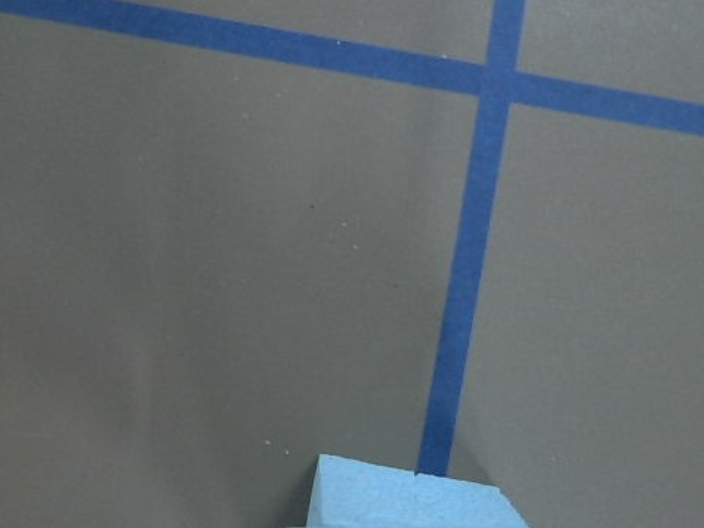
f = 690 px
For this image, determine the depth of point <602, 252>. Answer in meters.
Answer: roughly 0.223 m
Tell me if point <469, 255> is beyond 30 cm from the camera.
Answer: no
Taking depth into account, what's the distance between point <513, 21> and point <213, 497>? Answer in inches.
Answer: roughly 7.0 in
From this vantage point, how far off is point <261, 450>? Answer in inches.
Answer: roughly 8.5 in
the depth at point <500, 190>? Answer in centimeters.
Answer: roughly 22.1 cm
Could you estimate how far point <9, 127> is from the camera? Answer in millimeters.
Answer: roughly 210 mm
